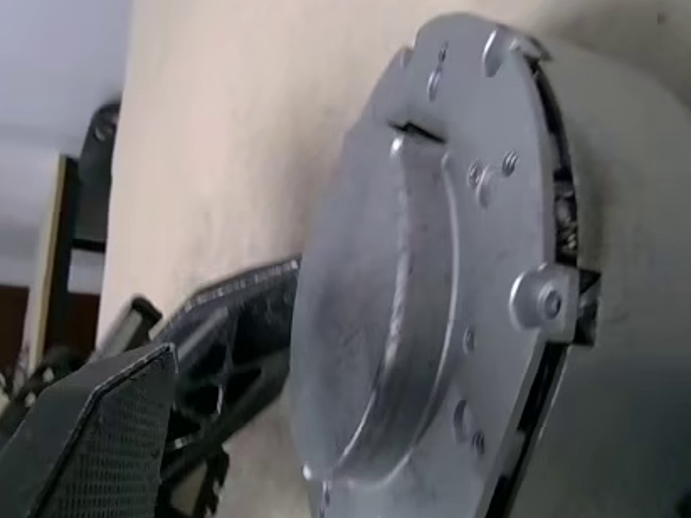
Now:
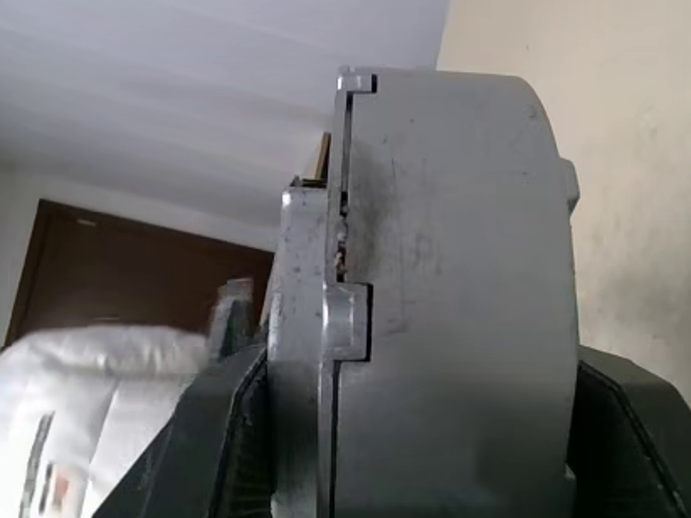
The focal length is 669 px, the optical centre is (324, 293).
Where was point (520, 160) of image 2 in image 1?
moved
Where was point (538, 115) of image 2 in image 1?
moved
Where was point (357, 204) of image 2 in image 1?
moved
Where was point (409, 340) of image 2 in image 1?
moved
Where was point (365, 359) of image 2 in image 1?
moved
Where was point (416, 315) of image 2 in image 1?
moved
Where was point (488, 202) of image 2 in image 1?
moved
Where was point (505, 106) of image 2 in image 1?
moved
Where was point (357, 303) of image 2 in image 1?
moved
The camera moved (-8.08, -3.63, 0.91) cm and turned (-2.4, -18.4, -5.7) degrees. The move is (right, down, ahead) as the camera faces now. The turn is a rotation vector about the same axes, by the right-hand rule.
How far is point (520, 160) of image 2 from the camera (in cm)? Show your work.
In image 1: it moved, so can't triangulate
Estimated depth ≈ 8.8 cm
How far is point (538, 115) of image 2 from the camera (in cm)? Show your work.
In image 1: it moved, so can't triangulate
Estimated depth ≈ 9.2 cm
